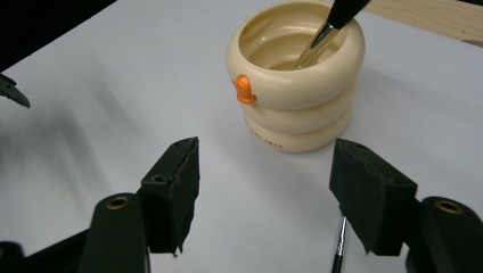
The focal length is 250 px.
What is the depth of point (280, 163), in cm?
23.6
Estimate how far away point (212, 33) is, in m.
0.370
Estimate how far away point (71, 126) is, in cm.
33.8
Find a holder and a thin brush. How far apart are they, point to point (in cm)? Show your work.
Holder: at (295, 85), depth ≈ 16.3 cm
Thin brush: at (340, 250), depth ≈ 18.7 cm
Difference across the image ≈ 12.7 cm
Depth difference = 18.7 − 16.3 = 2.4 cm
Straight-line distance = √(difference across the image² + depth difference²) = √(12.7² + 2.4²) = 12.9 cm
